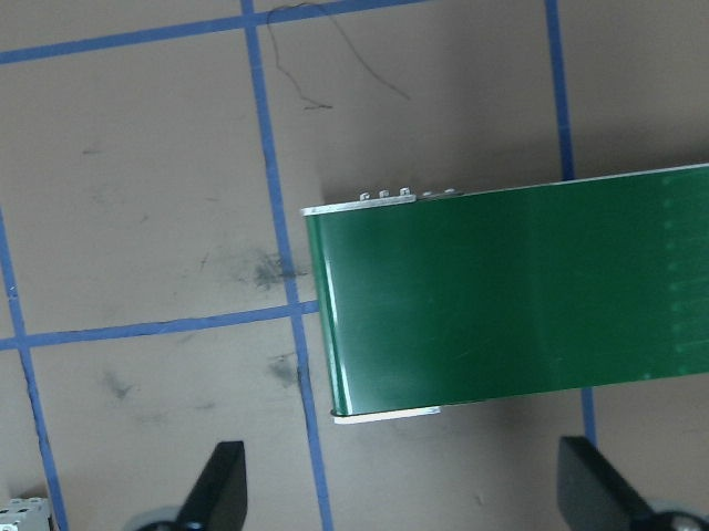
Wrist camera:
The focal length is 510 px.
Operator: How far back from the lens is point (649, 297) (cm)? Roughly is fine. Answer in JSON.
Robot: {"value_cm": 37}
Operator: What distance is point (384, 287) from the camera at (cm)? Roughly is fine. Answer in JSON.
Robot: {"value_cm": 37}
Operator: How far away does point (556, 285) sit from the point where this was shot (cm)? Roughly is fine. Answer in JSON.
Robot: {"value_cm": 37}
